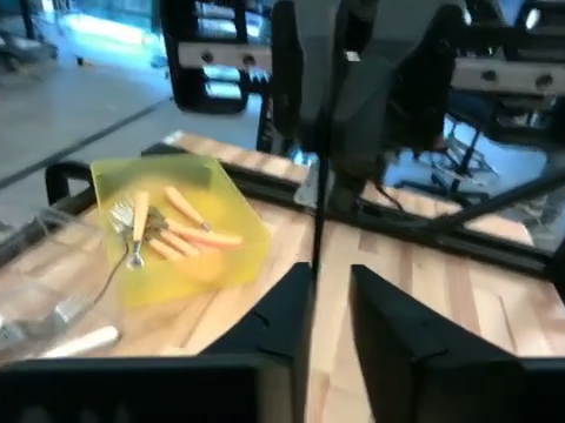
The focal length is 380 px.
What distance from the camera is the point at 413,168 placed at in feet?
9.818

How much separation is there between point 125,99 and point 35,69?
3.241 feet

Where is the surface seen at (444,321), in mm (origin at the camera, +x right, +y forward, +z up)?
(30, 70, -21)

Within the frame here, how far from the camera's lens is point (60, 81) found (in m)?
3.450

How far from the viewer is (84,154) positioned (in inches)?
96.62

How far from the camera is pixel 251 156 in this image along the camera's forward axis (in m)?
0.817

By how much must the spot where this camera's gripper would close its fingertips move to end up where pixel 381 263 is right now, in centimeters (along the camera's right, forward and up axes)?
(13.8, 46.6, -6.0)

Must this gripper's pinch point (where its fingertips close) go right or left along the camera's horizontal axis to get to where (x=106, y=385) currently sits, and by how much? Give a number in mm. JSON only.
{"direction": "left", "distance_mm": 30}

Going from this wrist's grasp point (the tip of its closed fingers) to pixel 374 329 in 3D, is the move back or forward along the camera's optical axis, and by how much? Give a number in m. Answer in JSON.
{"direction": "back", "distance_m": 0.029}

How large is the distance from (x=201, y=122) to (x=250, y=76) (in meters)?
3.150

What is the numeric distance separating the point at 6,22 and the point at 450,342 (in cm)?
514.0

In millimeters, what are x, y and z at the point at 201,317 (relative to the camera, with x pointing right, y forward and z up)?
(-92, 438, -122)

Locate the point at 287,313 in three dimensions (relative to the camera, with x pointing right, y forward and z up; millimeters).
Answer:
(1, 74, -20)

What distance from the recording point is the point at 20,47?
3588mm

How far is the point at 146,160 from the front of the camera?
62.7 centimetres

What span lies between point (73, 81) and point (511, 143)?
405.5 centimetres

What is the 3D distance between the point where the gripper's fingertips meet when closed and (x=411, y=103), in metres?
0.082

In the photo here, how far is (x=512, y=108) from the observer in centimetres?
16.2

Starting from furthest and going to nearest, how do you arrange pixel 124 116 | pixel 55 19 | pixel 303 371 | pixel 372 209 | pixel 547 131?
pixel 55 19, pixel 124 116, pixel 372 209, pixel 547 131, pixel 303 371

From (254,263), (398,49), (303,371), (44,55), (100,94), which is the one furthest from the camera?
(44,55)

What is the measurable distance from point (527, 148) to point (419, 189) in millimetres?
2672

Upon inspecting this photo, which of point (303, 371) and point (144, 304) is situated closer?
point (303, 371)

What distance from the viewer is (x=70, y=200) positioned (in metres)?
0.567

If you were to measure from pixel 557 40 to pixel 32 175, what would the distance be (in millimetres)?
2528

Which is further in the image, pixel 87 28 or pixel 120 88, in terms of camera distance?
pixel 87 28

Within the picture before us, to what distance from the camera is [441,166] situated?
2.794 m

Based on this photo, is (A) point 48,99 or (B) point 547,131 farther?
(A) point 48,99
